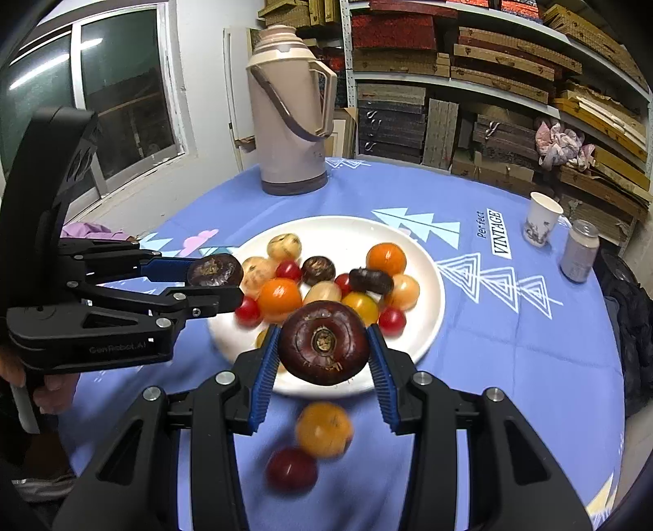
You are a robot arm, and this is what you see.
Prompt: How far apart are the orange-yellow fruit @ <324, 429> and the dark reddish-brown round fruit @ <323, 342> in real space, point to point? Give it in mm. Just the number.
Response: 91

Prompt: Check whether the distance from the camera to the point at <220, 145> is below 2000 mm. (Y/N)
Response: Y

Prompt: So how far away from us is the dark reddish-brown round fruit @ <323, 342> in this picture? Give it in mm. Just the number.
Response: 108

Prompt: From where the camera is, is the point at <458, 125> the more distant one compared to the orange-yellow fruit @ <324, 429>? (Y/N)
Response: Y

Prompt: Distance of the dark red fruit @ <290, 470> from the lens? Give it in mm. Just the number.
Response: 128

Prompt: For my depth test, please say which of the point at <463, 159> and the point at <309, 463> is the farther object.
Response: point at <463, 159>

Prompt: in the picture how much farther away the point at <465, 139> is than the point at <258, 357>
Give it in mm. Just the number.
Response: 1220

